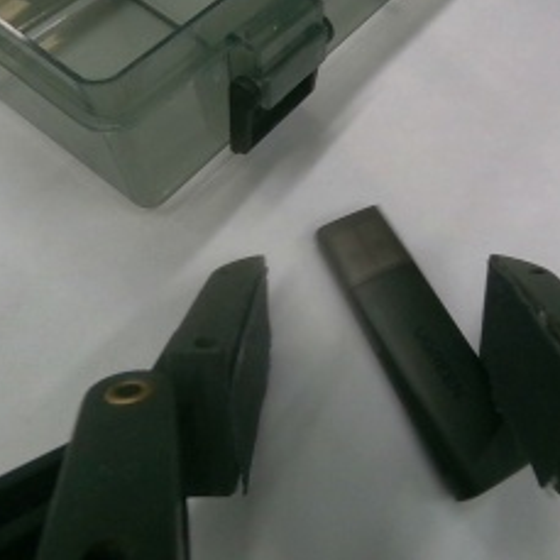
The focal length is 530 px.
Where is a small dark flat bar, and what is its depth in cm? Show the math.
Location: (412, 341)
Opposite edges: (353, 213), (493, 482)
Apparent size = √((493 − 353)² + (482 − 213)²) = 303 px
Real size ≈ 6.0 cm
Distance = focal length × real size / apparent size = 530 × 6.0 / 303 = 10.5 cm
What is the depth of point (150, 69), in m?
0.086
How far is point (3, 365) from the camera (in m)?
0.104
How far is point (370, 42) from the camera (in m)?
0.150
